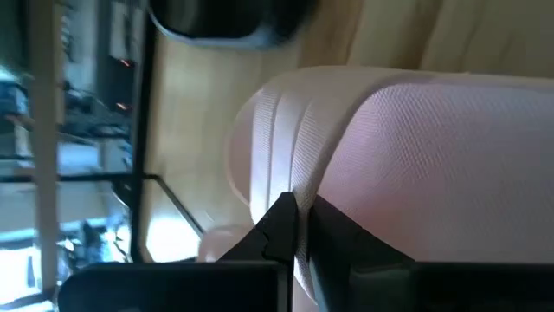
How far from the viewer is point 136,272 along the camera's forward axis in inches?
1.34

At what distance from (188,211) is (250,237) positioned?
310 mm

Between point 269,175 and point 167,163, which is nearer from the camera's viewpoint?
point 269,175

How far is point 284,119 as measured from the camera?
0.375ft

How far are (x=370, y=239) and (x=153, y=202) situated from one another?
0.453 meters

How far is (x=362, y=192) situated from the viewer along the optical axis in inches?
5.64

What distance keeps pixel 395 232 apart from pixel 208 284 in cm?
12.6

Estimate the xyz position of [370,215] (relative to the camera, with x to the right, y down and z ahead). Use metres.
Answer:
(0.047, 0.029, 0.142)

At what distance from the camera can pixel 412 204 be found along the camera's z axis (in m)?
0.138

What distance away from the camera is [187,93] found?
0.352m

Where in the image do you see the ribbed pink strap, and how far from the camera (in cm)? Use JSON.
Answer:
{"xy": [380, 138], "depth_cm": 13.6}

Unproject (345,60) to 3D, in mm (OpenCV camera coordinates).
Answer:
(41, -61, 173)

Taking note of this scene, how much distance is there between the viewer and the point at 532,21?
0.107 meters

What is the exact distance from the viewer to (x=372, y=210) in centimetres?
14.2

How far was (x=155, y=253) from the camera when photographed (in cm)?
45.5

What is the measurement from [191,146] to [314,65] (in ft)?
0.679

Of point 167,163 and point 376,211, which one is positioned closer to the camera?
point 376,211

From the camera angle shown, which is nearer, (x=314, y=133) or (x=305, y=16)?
(x=314, y=133)
